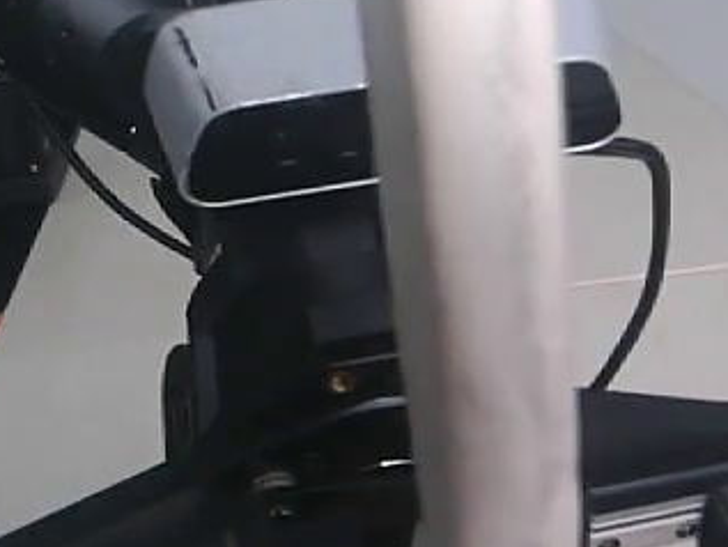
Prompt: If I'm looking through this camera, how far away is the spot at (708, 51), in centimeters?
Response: Approximately 115.0 cm.

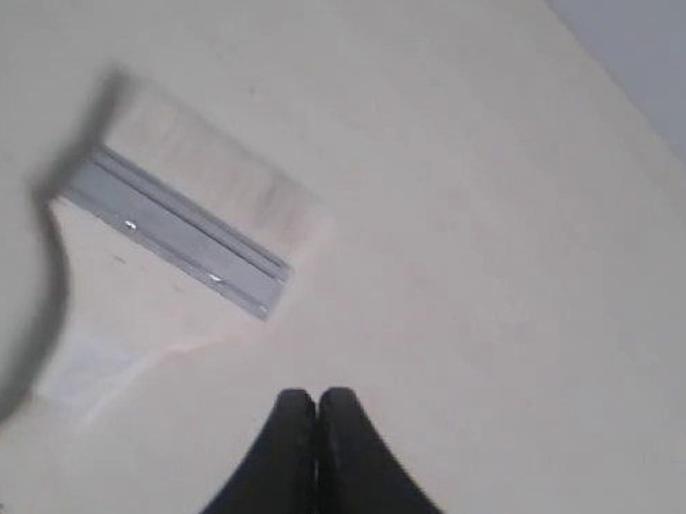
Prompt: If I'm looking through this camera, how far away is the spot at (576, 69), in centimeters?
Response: Approximately 45.3 cm.

